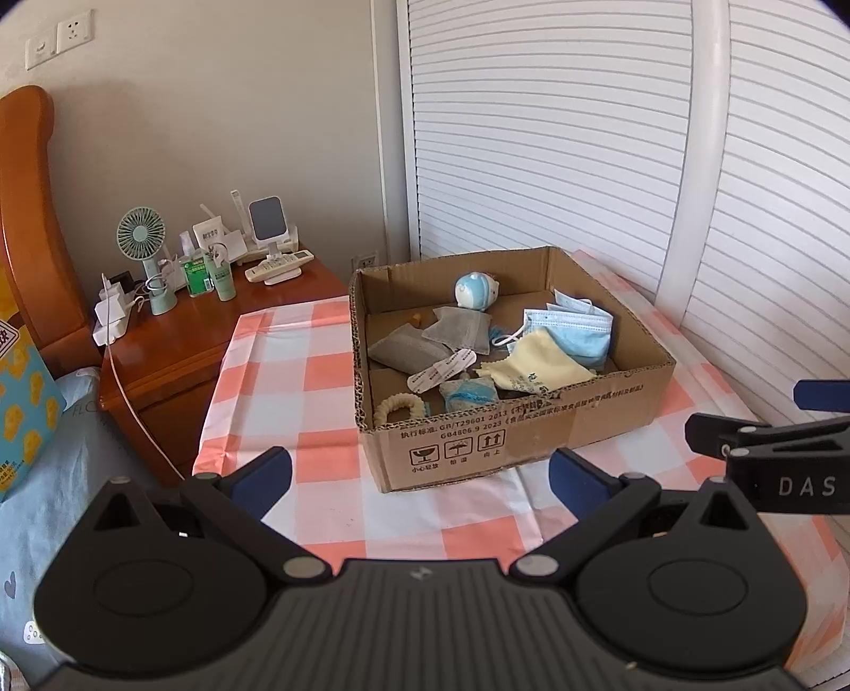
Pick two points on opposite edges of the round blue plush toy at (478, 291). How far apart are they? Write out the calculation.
Physical size ≈ 4.9 cm
Edges: (455, 287), (497, 295)
Size in the image = √((497 − 455)² + (295 − 287)²) = 43 px
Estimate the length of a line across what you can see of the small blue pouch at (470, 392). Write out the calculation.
Physical size ≈ 4.5 cm
Edges: (444, 398), (495, 388)
Size in the image = √((495 − 444)² + (398 − 388)²) = 52 px
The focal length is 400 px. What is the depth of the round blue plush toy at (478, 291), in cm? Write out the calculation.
Depth = focal length × physical size ÷ size in the image = 400 × 4.9 ÷ 43 = 45.6 cm
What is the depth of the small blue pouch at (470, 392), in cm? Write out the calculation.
Depth = focal length × physical size ÷ size in the image = 400 × 4.5 ÷ 52 = 34.6 cm
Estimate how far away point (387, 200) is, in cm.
103.6
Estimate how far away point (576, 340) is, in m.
0.35
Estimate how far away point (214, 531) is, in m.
0.07
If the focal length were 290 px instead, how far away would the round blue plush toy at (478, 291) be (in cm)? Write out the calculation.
Depth = focal length × physical size ÷ size in the image = 290 × 4.9 ÷ 43 = 33.0 cm
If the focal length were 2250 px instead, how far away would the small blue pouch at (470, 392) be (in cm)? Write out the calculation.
Depth = focal length × physical size ÷ size in the image = 2250 × 4.5 ÷ 52 = 194.7 cm
